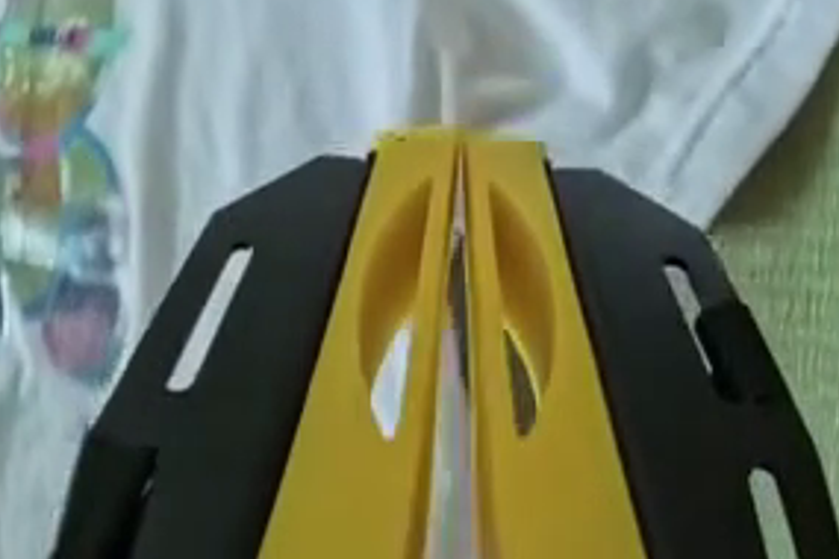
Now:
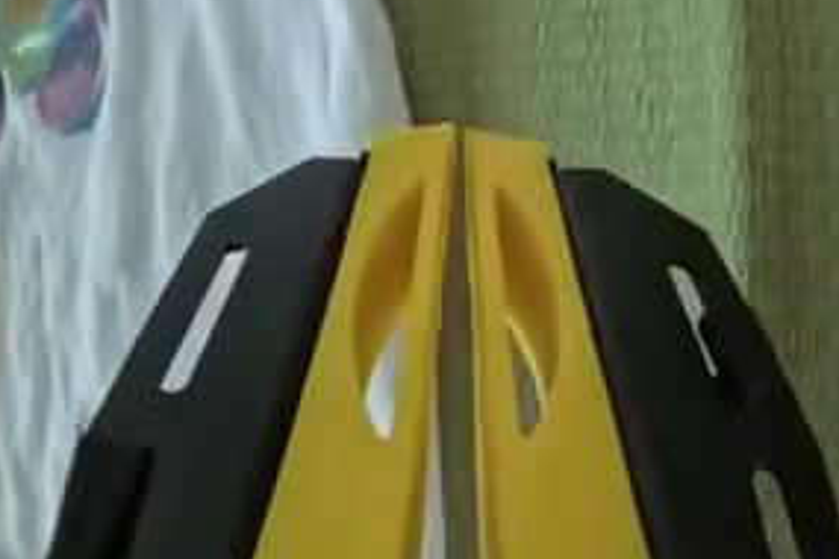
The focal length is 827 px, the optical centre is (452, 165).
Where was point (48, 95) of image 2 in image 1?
[55, 328]
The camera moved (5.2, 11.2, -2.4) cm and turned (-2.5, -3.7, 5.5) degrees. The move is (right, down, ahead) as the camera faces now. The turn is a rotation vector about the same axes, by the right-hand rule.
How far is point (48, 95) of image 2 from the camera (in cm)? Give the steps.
Match in image 1: (55, 328)
Lens distortion: too large to triangulate
Depth by eye ≈ 38.7 cm
